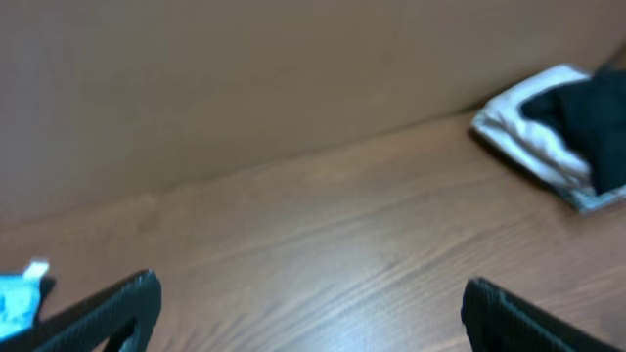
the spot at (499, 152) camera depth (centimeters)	63
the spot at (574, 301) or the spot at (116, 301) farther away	spot at (574, 301)
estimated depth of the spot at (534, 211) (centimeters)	55
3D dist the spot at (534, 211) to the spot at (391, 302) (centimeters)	31
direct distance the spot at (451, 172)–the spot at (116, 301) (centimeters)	61
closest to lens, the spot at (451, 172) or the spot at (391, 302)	spot at (391, 302)
